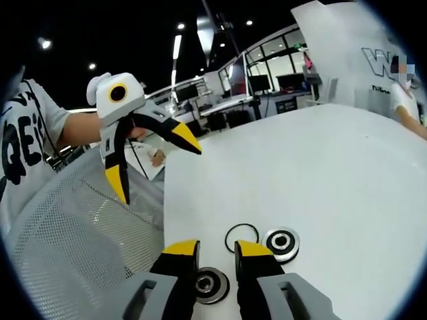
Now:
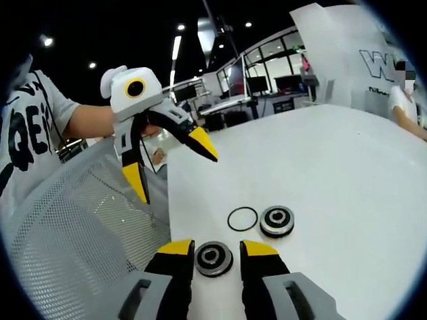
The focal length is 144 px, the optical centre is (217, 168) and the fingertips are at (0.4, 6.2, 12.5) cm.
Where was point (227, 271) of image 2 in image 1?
[224, 297]
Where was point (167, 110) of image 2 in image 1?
[150, 111]
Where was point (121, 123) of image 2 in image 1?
[107, 127]
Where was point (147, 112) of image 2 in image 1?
[132, 115]
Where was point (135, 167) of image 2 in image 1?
[116, 169]
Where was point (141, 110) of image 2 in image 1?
[125, 113]
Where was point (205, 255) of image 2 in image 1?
[200, 283]
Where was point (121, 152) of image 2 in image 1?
[105, 155]
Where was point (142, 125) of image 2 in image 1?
[128, 128]
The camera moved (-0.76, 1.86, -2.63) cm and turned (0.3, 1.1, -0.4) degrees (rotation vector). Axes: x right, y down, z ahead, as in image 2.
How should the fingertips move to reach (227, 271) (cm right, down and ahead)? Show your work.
In image 1: (224, 297)
Lens distortion: too large to triangulate
Estimated depth ≈ 12.5 cm
Right of the camera ≈ 1.0 cm
Down from the camera ≈ 10.9 cm
From the fingertips = (right, down, depth) - fingertips = (1.0, 10.9, 12.5) - (0.4, 6.2, 12.5) = (0.6, 4.7, 0.0) cm
Between the fingers? no
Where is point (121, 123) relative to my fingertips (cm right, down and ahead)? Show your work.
In image 1: (107, 127)
Lens distortion: too large to triangulate
Estimated depth ≈ 16.6 cm
Right of the camera ≈ -13.8 cm
Down from the camera ≈ -6.6 cm
From the fingertips = (right, down, depth) - fingertips = (-13.8, -6.6, 16.6) - (0.4, 6.2, 12.5) = (-14.2, -12.8, 4.1) cm
Between the fingers? no
